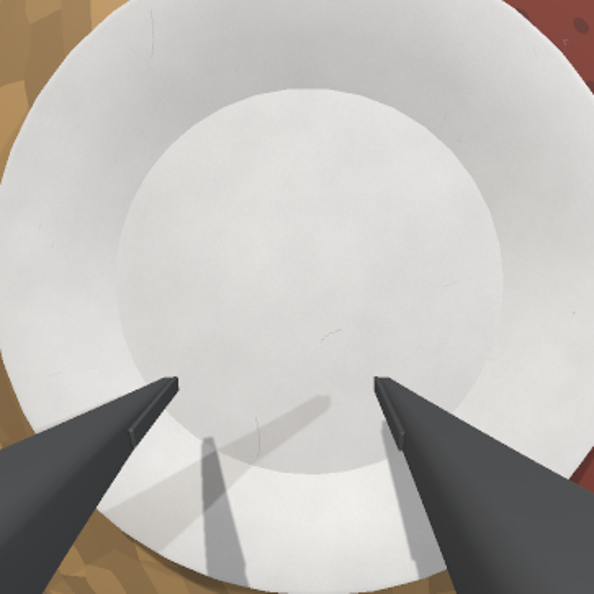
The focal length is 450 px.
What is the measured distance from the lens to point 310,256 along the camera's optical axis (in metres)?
0.142

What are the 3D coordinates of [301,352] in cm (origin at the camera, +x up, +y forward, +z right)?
(-1.8, 14.7, 0.2)

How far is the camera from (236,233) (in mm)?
144

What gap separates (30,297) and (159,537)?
0.103 m

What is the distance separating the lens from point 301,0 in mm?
121

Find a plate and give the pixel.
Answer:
(315,252)

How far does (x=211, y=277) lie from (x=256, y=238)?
0.020 meters

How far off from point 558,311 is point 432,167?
0.210 ft

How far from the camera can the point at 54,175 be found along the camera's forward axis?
0.137 m

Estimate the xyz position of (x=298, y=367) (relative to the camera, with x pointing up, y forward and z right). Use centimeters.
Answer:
(-2.4, 14.8, 0.1)

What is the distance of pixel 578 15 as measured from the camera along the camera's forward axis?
122 millimetres

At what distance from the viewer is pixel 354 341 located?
0.476ft

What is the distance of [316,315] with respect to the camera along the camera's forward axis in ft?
0.476

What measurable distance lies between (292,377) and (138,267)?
0.065m

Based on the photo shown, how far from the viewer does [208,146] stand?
0.460ft
